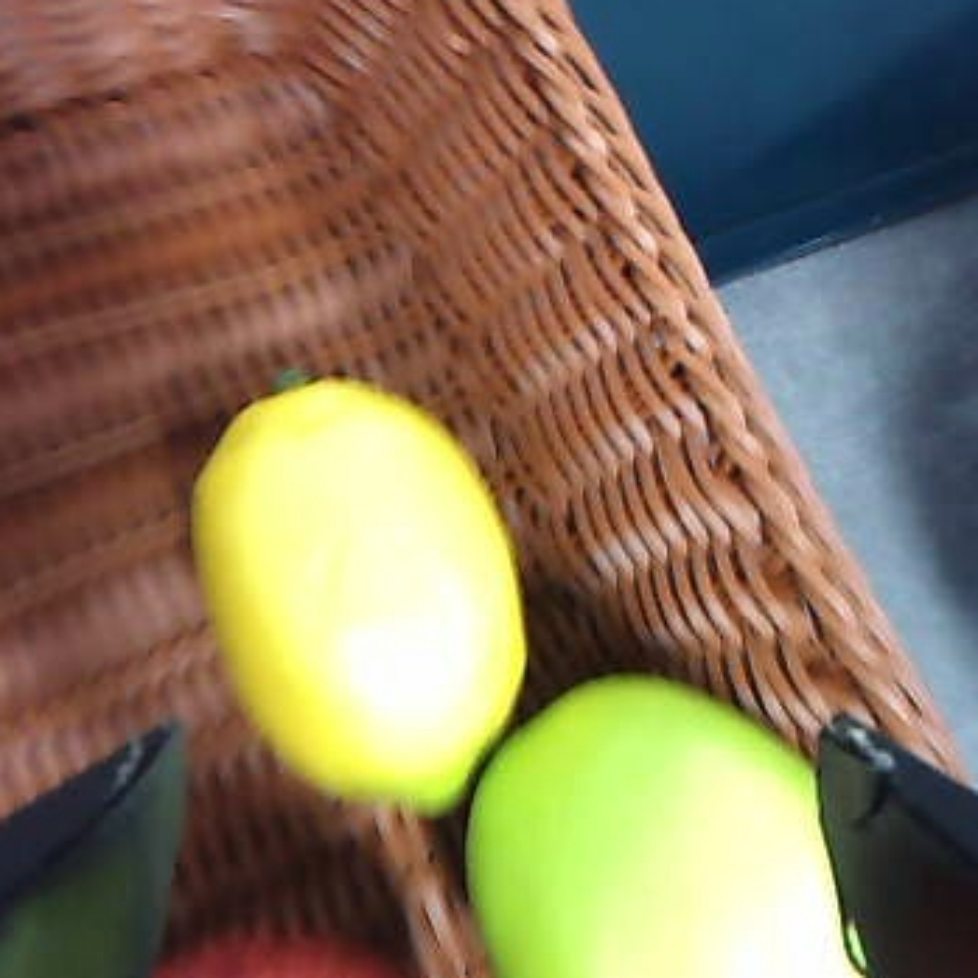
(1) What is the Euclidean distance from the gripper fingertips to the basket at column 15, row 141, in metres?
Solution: Close to 0.206 m.
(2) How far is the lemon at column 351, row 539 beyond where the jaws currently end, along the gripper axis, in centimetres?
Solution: Roughly 8.6 cm.
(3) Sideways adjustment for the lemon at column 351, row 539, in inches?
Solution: Close to 1.0 in left.
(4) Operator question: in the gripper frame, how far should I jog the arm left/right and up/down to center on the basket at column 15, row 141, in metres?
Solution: Shift 0.105 m left and 0.049 m up.
